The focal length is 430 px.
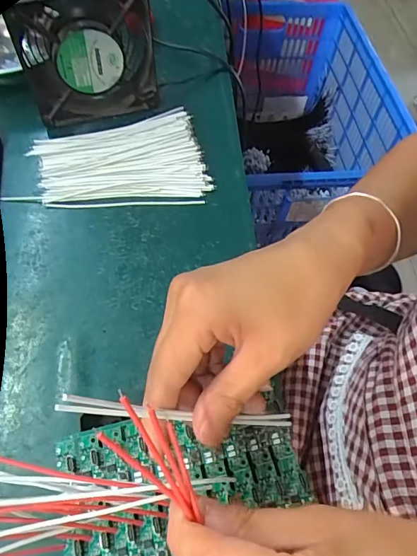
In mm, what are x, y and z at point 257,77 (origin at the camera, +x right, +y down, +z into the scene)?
(153, -624, 1335)

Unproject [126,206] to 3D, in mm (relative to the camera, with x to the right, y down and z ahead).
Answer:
(-74, -65, 387)

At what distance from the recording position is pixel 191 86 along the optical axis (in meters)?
0.470

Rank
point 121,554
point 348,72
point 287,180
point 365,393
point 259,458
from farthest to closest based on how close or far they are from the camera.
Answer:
point 348,72 → point 287,180 → point 365,393 → point 259,458 → point 121,554

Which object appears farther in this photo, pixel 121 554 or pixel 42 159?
pixel 42 159

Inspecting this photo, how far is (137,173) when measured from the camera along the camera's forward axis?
15.62 inches

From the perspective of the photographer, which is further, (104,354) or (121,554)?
(104,354)

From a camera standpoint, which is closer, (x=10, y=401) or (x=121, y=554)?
(x=121, y=554)

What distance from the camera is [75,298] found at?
0.339m

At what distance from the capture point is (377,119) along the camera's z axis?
104.8cm

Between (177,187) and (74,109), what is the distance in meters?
0.147

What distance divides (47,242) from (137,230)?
0.076 meters

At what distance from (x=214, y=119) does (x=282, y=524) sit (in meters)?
0.378

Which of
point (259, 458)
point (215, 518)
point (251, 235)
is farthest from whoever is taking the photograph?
point (251, 235)

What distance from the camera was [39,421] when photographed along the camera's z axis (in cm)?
28.9

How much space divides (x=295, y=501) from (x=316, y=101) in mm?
1346

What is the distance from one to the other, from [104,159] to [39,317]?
161mm

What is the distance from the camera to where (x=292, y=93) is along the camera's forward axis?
1.401 metres

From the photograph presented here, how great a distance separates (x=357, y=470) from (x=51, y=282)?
0.891 feet

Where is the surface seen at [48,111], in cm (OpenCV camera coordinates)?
(-15.8, -16.4, 42.3)

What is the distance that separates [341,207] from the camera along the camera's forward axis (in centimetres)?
26.5

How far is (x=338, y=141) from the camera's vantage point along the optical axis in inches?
48.70

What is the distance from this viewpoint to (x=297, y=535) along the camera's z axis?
16.8 centimetres
